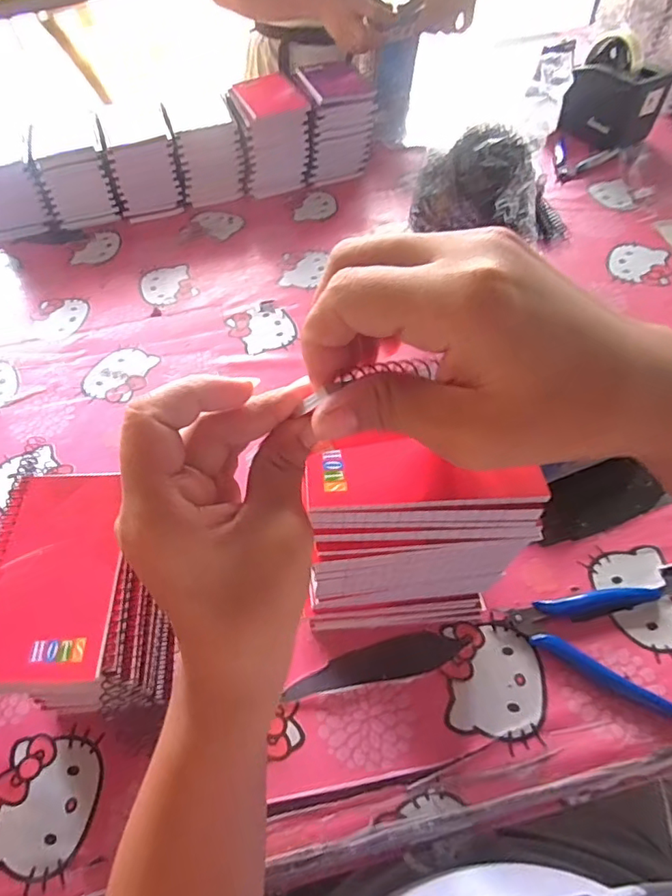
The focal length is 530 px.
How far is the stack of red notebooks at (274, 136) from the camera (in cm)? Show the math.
Edges: (262, 76), (285, 193)
Actual size ≈ 18.0 cm
Size in pixels = √((285 - 262)² + (193 - 76)²) = 119 px
Distance from the camera = focal length · actual size / size in pixels = 530 · 18.0 / 119 = 80.2 cm
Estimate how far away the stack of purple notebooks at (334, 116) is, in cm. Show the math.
Edges: (330, 63), (346, 180)
Actual size ≈ 18.1 cm
Size in pixels = √((346 - 330)² + (180 - 63)²) = 118 px
Distance from the camera = focal length · actual size / size in pixels = 530 · 18.1 / 118 = 81.3 cm
